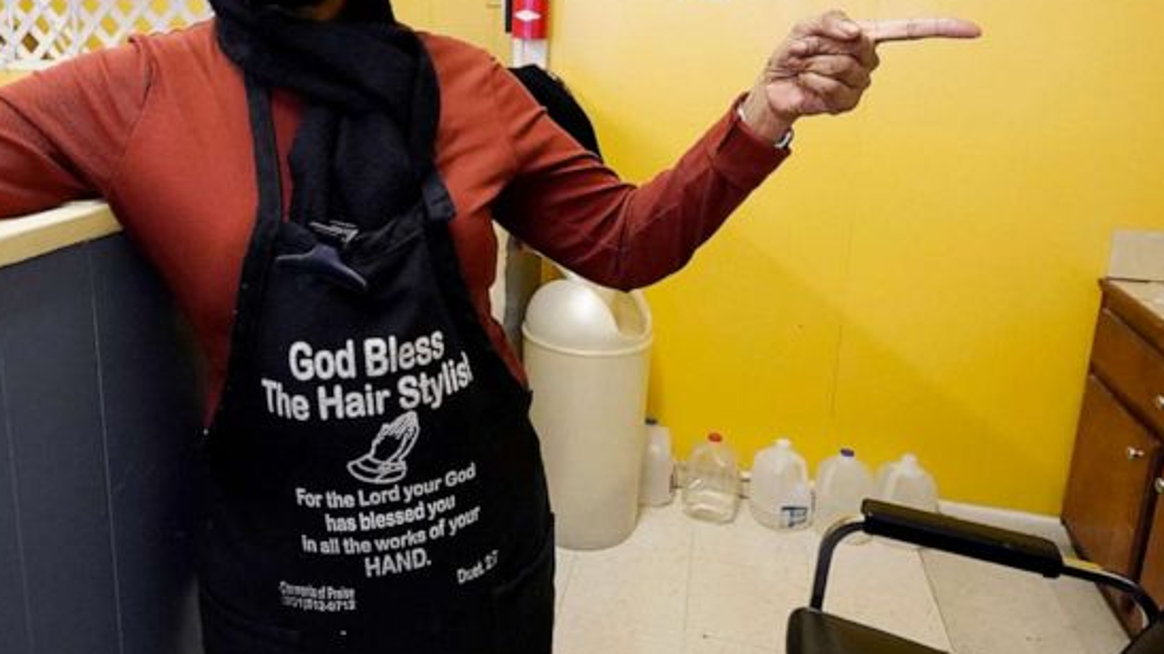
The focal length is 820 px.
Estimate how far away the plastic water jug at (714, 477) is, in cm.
235.2
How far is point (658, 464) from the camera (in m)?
2.363
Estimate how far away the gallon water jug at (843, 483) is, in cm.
225.8
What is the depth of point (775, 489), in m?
2.266
